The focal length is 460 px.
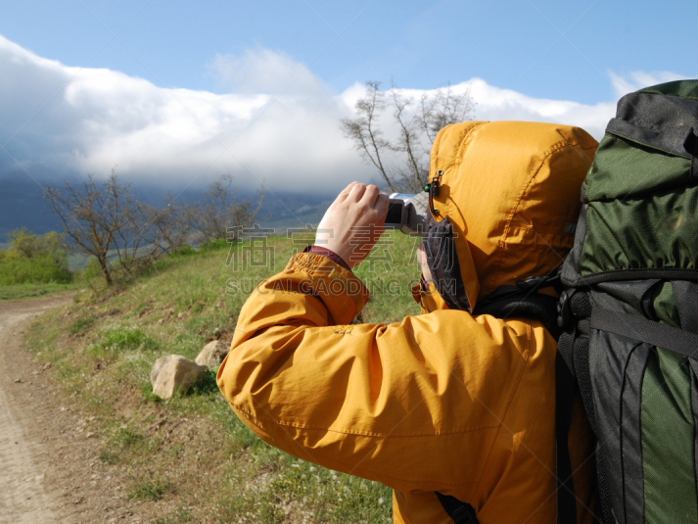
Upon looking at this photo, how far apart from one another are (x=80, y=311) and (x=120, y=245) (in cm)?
429

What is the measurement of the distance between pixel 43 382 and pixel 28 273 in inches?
1304

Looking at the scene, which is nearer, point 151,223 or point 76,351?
point 76,351

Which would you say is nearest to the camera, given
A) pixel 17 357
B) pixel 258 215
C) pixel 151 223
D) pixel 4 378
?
pixel 4 378

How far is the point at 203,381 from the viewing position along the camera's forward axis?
644 cm

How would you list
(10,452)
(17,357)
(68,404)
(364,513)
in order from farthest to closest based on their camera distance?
(17,357) > (68,404) > (10,452) > (364,513)

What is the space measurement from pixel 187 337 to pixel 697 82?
884 centimetres

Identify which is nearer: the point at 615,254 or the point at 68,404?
the point at 615,254

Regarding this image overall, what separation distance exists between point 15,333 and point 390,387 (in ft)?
52.5

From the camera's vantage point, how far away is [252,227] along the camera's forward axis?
16048 millimetres

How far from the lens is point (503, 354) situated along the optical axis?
109cm

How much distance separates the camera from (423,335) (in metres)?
1.13

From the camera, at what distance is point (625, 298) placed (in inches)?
39.4

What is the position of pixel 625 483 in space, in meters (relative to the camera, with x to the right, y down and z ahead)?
(0.60, 0.48, 1.00)

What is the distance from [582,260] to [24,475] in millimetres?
6288

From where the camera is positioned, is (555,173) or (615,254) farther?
(555,173)

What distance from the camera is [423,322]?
116 cm

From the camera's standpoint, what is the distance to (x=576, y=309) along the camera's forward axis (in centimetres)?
115

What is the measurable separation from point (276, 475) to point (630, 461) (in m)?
3.78

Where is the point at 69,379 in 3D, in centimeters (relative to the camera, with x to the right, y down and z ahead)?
(-514, 216, 828)

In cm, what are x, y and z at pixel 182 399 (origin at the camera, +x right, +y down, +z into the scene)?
(-229, 188, 621)

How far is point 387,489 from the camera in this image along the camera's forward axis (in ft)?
11.3

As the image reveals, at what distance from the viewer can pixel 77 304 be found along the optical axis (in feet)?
53.0
